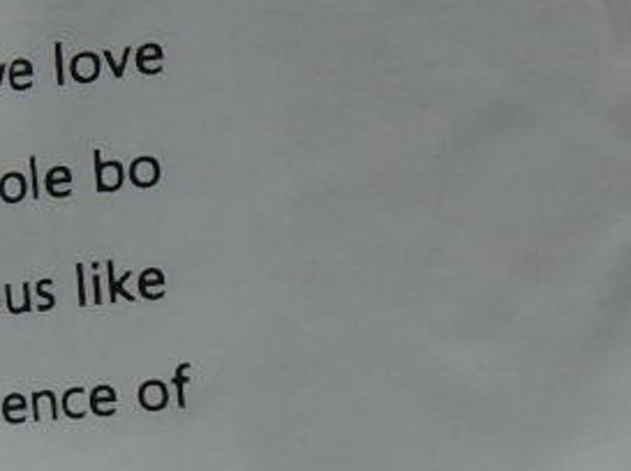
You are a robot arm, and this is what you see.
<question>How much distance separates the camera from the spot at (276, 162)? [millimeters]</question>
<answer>It's about 209 mm away.</answer>
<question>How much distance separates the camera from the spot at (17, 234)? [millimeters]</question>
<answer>It's about 215 mm away.</answer>
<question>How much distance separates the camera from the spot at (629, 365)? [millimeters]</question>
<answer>It's about 192 mm away.</answer>
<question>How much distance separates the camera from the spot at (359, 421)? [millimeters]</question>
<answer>It's about 199 mm away.</answer>
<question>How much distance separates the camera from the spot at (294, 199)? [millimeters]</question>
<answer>It's about 207 mm away.</answer>
